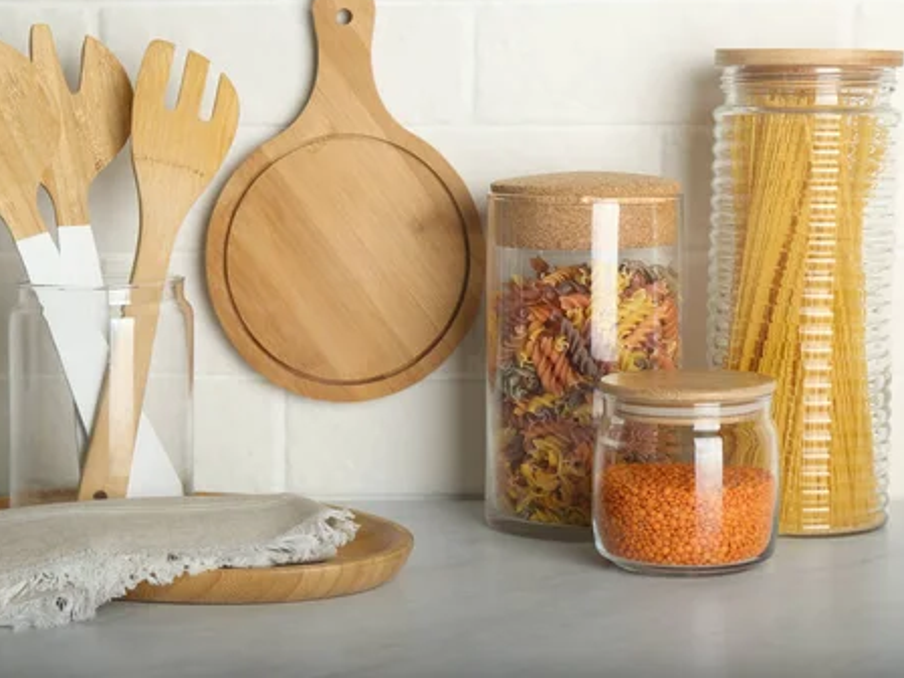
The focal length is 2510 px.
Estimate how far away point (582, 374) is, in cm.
150.0
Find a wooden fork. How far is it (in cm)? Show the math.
Pixel: (160, 218)
Edges: (103, 497), (192, 53)
Size in pixels = sqrt((192 - 103)^2 + (497 - 53)^2) = 453 px
Actual size ≈ 28.2 cm
Distance = focal length * actual size / size in pixels = 2510 * 28.2 / 453 = 156.3 cm
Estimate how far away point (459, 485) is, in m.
1.653
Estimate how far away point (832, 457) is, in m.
1.520
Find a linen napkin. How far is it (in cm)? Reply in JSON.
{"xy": [63, 559], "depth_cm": 135.2}
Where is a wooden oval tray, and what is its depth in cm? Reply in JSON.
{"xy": [273, 582], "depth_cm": 137.4}
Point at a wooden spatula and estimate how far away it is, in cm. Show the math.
Pixel: (75, 231)
Edges: (47, 25), (128, 493)
Size in pixels = sqrt((128 - 47)^2 + (493 - 25)^2) = 475 px
Actual size ≈ 29.6 cm
Distance = focal length * actual size / size in pixels = 2510 * 29.6 / 475 = 156.4 cm
